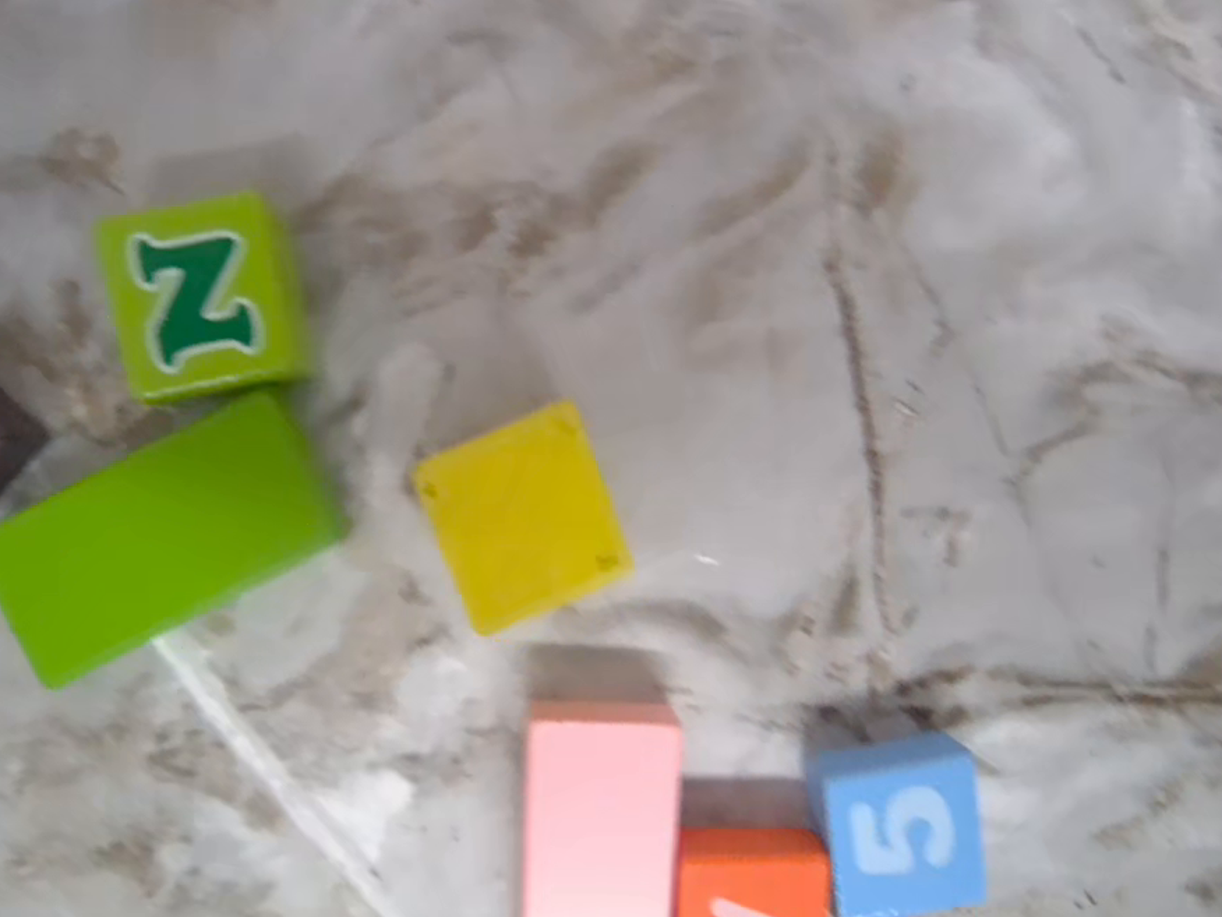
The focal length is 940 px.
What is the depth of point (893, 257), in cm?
18.4
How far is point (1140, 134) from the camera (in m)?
0.183
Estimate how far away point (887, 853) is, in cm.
18.3
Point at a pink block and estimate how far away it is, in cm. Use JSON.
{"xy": [600, 779], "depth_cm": 17.7}
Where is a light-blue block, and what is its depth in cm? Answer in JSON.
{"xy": [897, 792], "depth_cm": 18.1}
